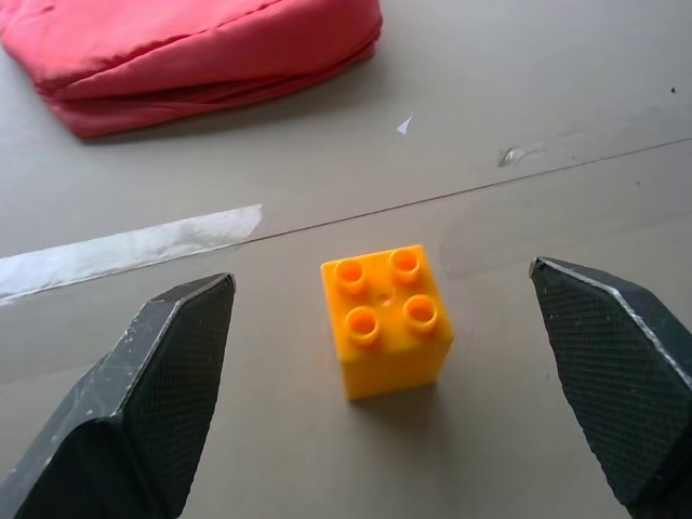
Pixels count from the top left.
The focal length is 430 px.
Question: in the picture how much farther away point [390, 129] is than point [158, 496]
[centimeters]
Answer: The extra depth of point [390, 129] over point [158, 496] is 16.5 cm.

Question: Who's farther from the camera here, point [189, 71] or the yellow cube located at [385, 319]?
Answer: Of point [189, 71] and the yellow cube located at [385, 319], the one farther from the camera is point [189, 71].

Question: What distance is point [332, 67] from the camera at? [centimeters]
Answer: The range from the camera to point [332, 67] is 24.6 cm.

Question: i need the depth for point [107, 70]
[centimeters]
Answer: Measured from the camera, point [107, 70] is 21.7 cm away.

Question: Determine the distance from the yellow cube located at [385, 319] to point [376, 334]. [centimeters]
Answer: Straight-line distance, the yellow cube located at [385, 319] to point [376, 334]: 0.7 cm.

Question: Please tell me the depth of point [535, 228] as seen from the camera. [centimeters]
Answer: From the look of it, point [535, 228] is 18.7 cm from the camera.

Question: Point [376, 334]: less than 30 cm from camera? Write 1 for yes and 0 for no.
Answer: 1

